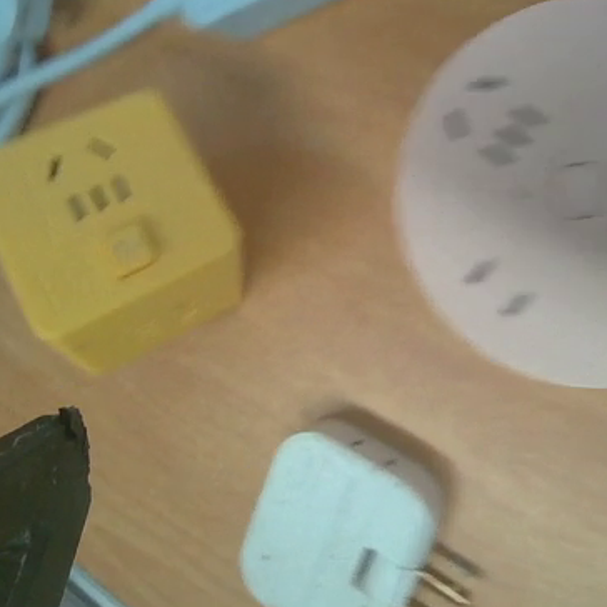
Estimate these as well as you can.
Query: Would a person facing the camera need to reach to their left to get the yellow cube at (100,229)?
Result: no
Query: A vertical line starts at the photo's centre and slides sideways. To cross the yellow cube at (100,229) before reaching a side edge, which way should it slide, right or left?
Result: left
